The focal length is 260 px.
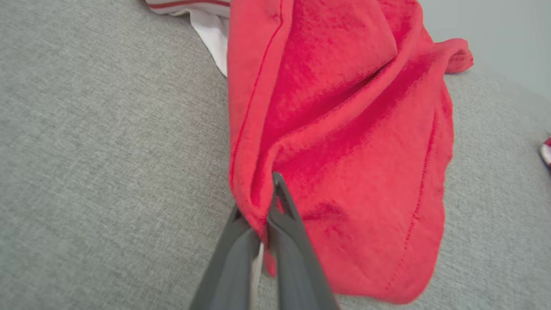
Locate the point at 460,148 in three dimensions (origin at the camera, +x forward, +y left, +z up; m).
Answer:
(0.203, -0.136, 0.005)

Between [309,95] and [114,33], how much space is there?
5.07 inches

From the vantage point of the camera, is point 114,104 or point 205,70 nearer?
point 114,104

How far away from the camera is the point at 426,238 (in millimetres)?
143

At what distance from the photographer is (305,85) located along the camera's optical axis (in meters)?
0.142

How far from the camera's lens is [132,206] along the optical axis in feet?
0.368

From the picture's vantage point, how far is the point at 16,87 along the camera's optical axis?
12.2 cm

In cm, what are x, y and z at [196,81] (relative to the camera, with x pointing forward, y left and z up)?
(15.6, 4.8, 4.4)

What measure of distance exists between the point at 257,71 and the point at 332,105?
5.9 centimetres

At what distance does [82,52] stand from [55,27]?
0.094 ft

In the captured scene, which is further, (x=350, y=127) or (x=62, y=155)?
(x=350, y=127)

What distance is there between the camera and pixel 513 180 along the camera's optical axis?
0.204 m

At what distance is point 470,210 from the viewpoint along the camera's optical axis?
17.2cm

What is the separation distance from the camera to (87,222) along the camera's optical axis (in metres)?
0.104

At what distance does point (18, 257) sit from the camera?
0.301 ft

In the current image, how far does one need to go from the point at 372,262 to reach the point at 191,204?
88 mm

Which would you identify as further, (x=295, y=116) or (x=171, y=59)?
(x=171, y=59)

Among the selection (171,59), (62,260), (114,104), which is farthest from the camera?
(171,59)

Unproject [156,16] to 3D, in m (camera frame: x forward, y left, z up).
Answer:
(0.177, 0.083, 0.097)

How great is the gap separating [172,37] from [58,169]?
0.108 meters

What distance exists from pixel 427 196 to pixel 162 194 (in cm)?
14.5

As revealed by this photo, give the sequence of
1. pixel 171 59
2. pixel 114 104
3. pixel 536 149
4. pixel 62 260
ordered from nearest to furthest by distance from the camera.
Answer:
pixel 62 260
pixel 114 104
pixel 171 59
pixel 536 149

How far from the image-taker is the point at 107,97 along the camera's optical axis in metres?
0.134
